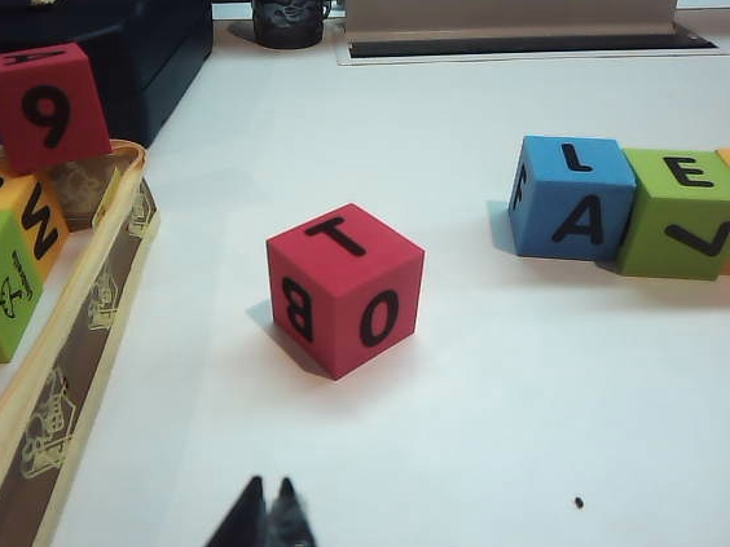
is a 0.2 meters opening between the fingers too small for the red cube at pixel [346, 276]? No
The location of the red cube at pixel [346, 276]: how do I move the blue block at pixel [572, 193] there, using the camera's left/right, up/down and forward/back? Left 0.117 meters, down 0.041 meters, back 0.058 meters
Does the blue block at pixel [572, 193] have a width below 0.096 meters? Yes
